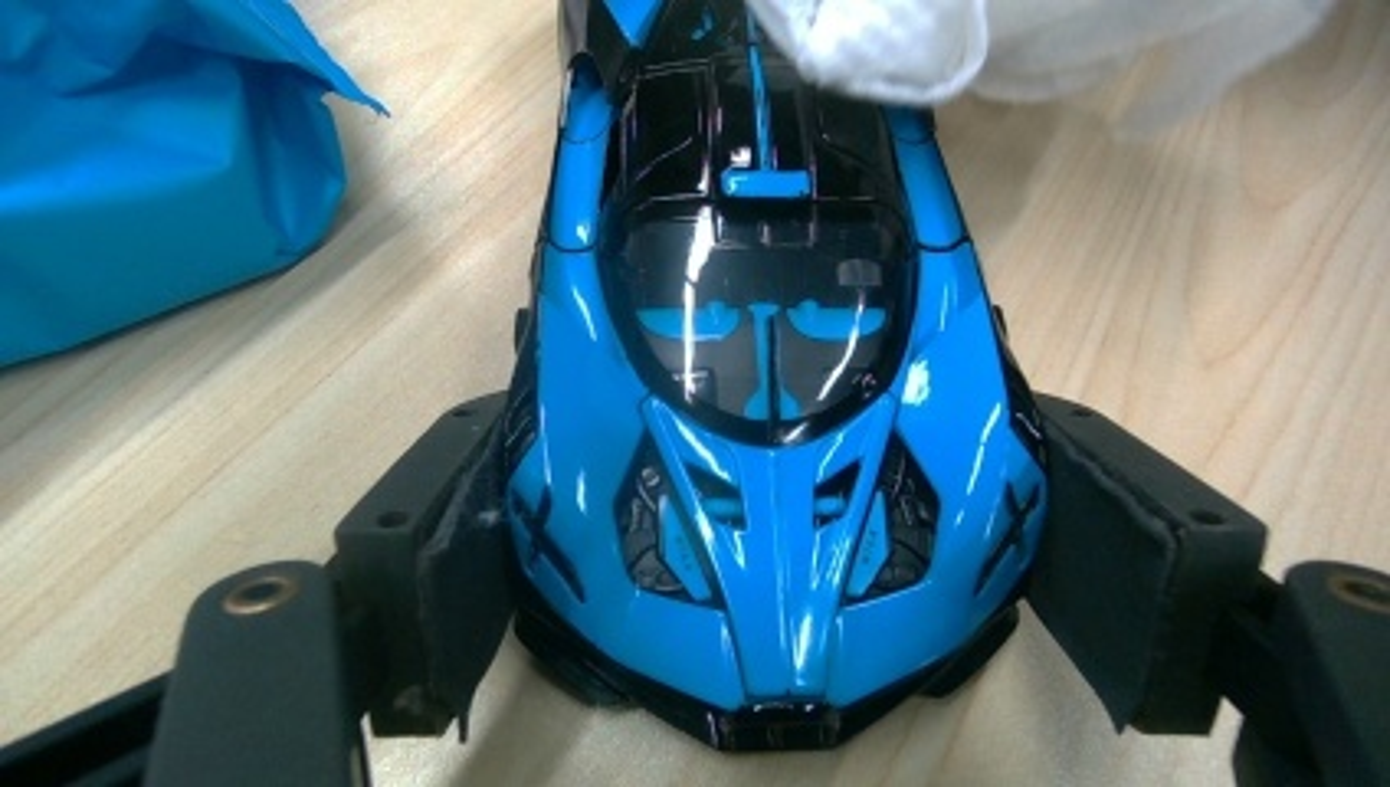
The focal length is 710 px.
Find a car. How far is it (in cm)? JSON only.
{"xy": [775, 457], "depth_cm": 7.9}
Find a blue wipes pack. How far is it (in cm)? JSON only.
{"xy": [172, 155], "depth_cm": 10.5}
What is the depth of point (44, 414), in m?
0.115
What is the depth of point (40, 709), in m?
0.093
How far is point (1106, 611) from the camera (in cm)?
7.0
